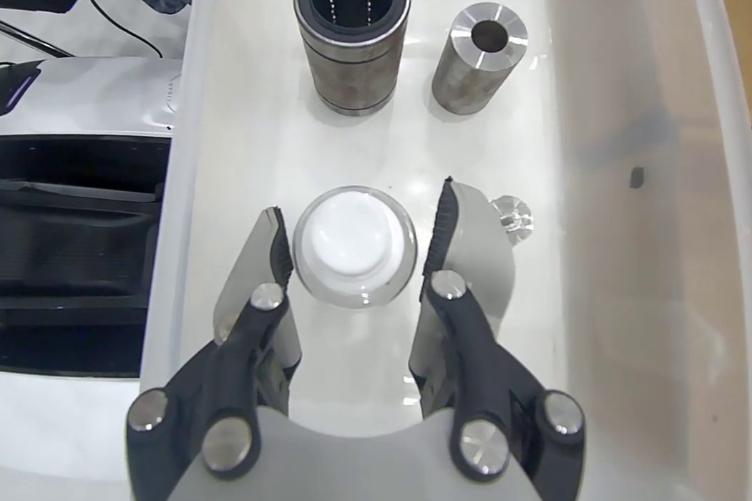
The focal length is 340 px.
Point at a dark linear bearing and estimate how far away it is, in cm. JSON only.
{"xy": [352, 38], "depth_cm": 14.4}
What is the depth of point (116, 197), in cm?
53.0
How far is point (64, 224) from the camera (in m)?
0.48
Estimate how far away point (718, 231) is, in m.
0.11
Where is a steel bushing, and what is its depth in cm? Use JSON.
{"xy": [479, 56], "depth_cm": 16.5}
